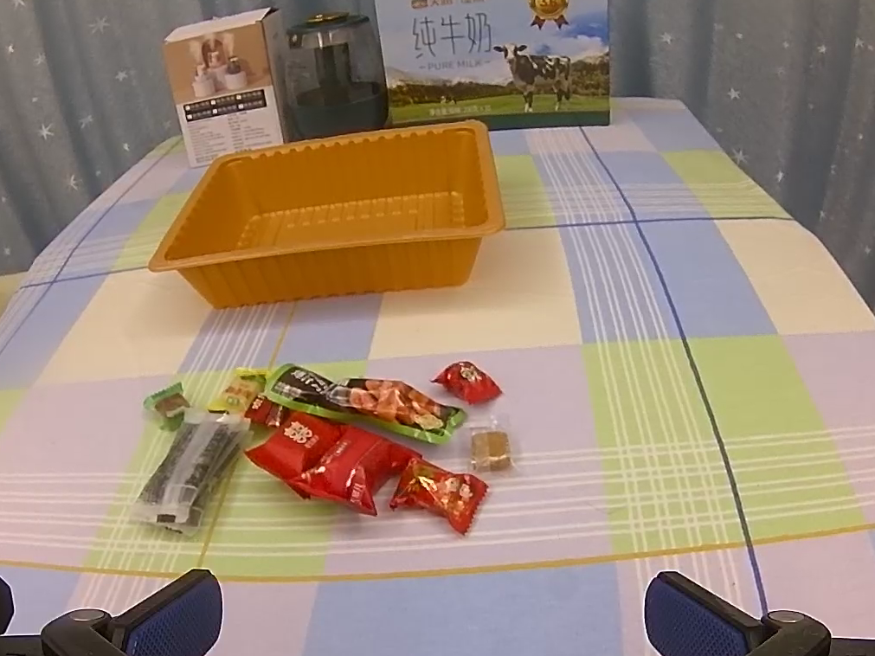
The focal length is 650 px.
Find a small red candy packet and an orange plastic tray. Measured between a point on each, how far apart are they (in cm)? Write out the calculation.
Small red candy packet: at (461, 379), depth: about 39.7 cm
Orange plastic tray: at (375, 211), depth: about 60.4 cm
Difference across the image: about 19.2 cm
Depth difference = 60.4 - 39.7 = 20.7 cm
Distance = sqrt(difference across the image^2 + depth difference^2) = sqrt(19.2^2 + 20.7^2) = 28.2 cm
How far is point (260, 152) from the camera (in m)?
0.596
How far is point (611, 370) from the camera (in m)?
0.414
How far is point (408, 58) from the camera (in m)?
0.696
